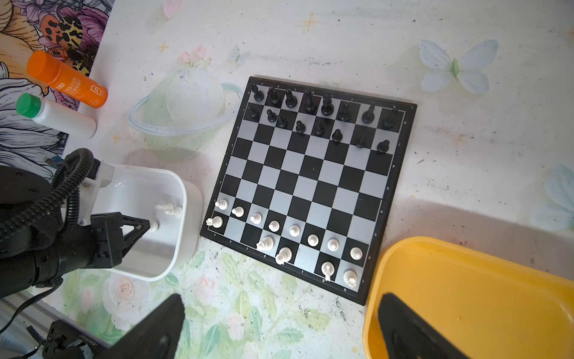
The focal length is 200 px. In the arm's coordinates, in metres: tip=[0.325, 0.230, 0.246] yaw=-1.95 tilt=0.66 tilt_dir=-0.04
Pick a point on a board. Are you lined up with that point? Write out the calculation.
Board: pixel (321, 185)
Where the gripper would land if lowered straight down: (316, 246)
Offset right in the picture ≈ 0.011 m
Offset up in the picture ≈ 0.088 m
Picture right, in the arm's axes = (cos(yaw), sin(yaw)) = (cos(-1.95), sin(-1.95)) = (-0.370, -0.929)
Picture up, in the arm's axes = (-sin(yaw), cos(yaw)) = (0.929, -0.370)
Move = offset right * picture right + offset up * picture up = 0.011 * (-0.370, -0.929) + 0.088 * (0.929, -0.370) = (0.078, -0.043) m
Target = tip + move = (0.325, 0.230) + (0.078, -0.043) = (0.403, 0.187) m
Distance to move = sqrt(0.078^2 + (-0.043)^2) = 0.089 m
Lined up (within 0.02 m)? 0.089 >= 0.02, so no
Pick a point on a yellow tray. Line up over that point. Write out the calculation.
Yellow tray: pixel (499, 307)
Where the gripper would land if lowered straight down: (316, 246)
Offset right in the picture ≈ 0.229 m
Offset up in the picture ≈ -0.066 m
Picture right, in the arm's axes = (cos(yaw), sin(yaw)) = (cos(-1.95), sin(-1.95)) = (-0.370, -0.929)
Picture up, in the arm's axes = (-sin(yaw), cos(yaw)) = (0.929, -0.370)
Move = offset right * picture right + offset up * picture up = 0.229 * (-0.370, -0.929) + (-0.066) * (0.929, -0.370) = (-0.146, -0.188) m
Target = tip + move = (0.325, 0.230) + (-0.146, -0.188) = (0.179, 0.042) m
Distance to move = sqrt((-0.146)^2 + (-0.188)^2) = 0.238 m
Already lined up (within 0.02 m)? 0.238 >= 0.02, so no
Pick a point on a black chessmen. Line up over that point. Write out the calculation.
Black chessmen: pixel (290, 99)
Where the gripper would land if lowered straight down: (316, 246)
Offset right in the picture ≈ -0.034 m
Offset up in the picture ≈ 0.224 m
Picture right, in the arm's axes = (cos(yaw), sin(yaw)) = (cos(-1.95), sin(-1.95)) = (-0.370, -0.929)
Picture up, in the arm's axes = (-sin(yaw), cos(yaw)) = (0.929, -0.370)
Move = offset right * picture right + offset up * picture up = -0.034 * (-0.370, -0.929) + 0.224 * (0.929, -0.370) = (0.221, -0.051) m
Target = tip + move = (0.325, 0.230) + (0.221, -0.051) = (0.546, 0.179) m
Distance to move = sqrt(0.221^2 + (-0.051)^2) = 0.227 m
Already lined up (within 0.02 m)? 0.227 >= 0.02, so no
